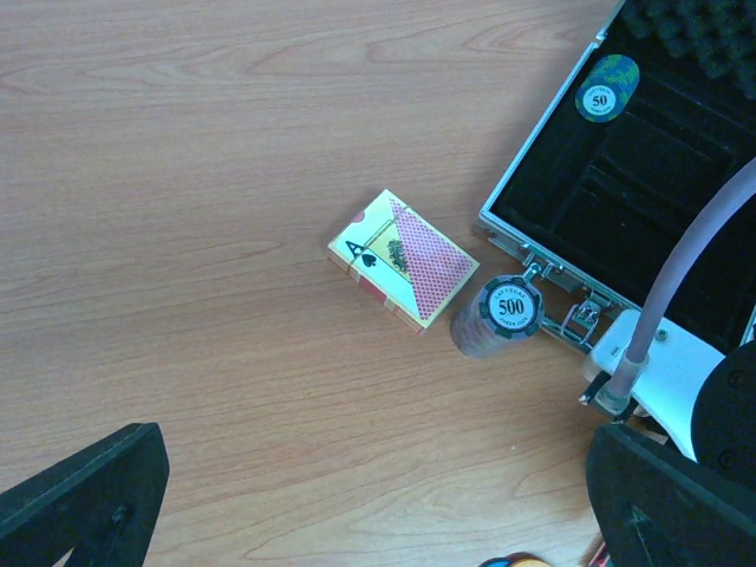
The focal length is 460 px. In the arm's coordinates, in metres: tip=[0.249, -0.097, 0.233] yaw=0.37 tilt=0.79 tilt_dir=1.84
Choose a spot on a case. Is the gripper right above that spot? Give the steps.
Case: pixel (594, 201)
Spot straight below the gripper: (345, 453)
Gap right in the picture: about 0.194 m
Gap up in the picture: about 0.188 m
Picture right, in the arm's axes = (cos(yaw), sin(yaw)) = (cos(0.37), sin(0.37)) = (0.932, 0.362)
Picture up, in the arm's axes = (-sin(yaw), cos(yaw)) = (-0.362, 0.932)
Move = gap right * picture right + gap up * picture up = 0.194 * (0.932, 0.362) + 0.188 * (-0.362, 0.932) = (0.113, 0.245) m
New position = tip + move = (0.249, -0.097) + (0.113, 0.245) = (0.362, 0.148) m
Length of the move = sqrt(0.113^2 + 0.245^2) = 0.270 m
Lined up (within 0.02 m)? 0.270 >= 0.02, so no
